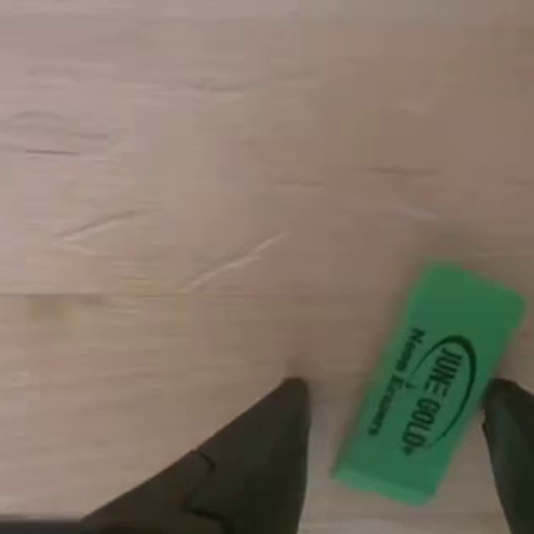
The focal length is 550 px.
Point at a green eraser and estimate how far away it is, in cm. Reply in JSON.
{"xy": [429, 383], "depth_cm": 10.3}
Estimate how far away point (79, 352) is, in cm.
10.8
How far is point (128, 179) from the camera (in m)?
0.099
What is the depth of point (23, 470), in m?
0.115
